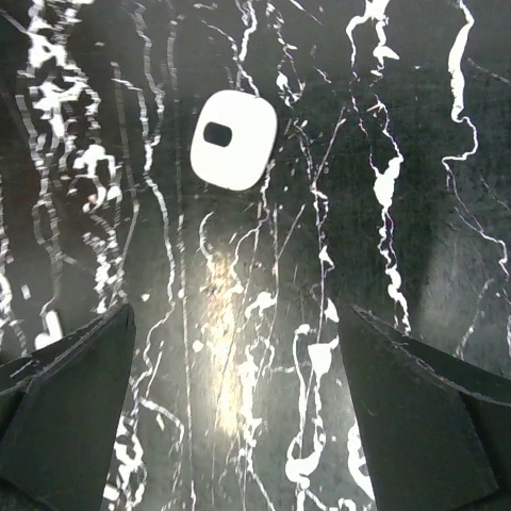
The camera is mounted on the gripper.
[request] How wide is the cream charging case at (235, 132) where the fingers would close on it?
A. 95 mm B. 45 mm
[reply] B
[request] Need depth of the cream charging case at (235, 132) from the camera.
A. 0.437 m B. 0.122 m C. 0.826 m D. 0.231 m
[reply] D
